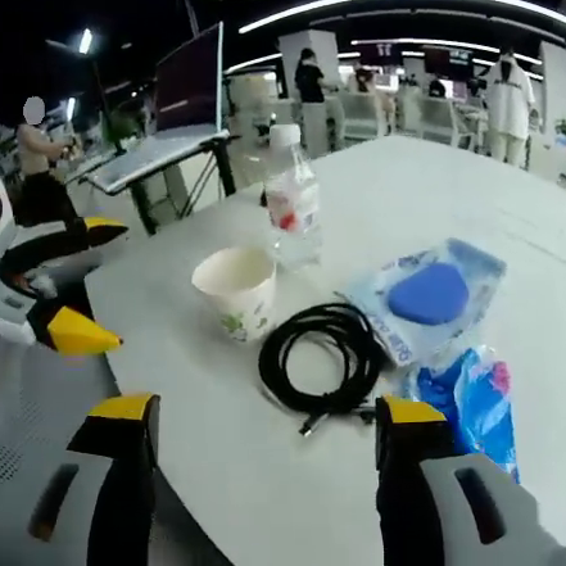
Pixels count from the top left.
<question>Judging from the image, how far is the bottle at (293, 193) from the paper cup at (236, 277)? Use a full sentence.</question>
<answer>The paper cup at (236, 277) lies at a distance from the bottle at (293, 193) of about 0.105 m.</answer>
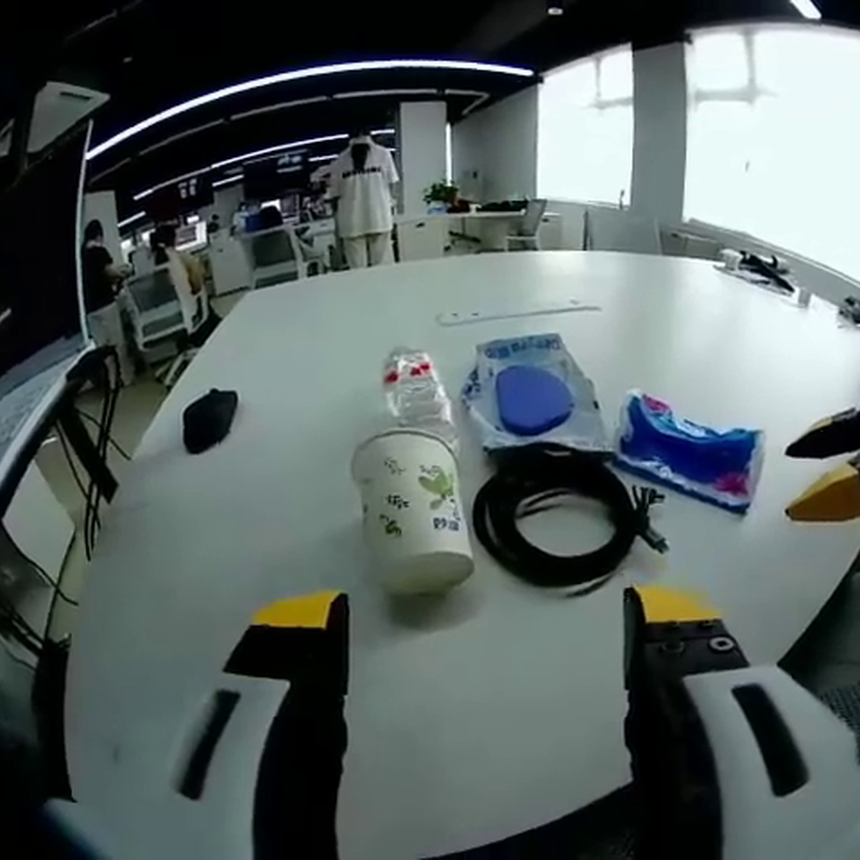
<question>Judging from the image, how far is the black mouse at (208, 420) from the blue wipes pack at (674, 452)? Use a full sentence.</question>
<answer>The blue wipes pack at (674, 452) lies at a distance from the black mouse at (208, 420) of about 0.452 m.</answer>
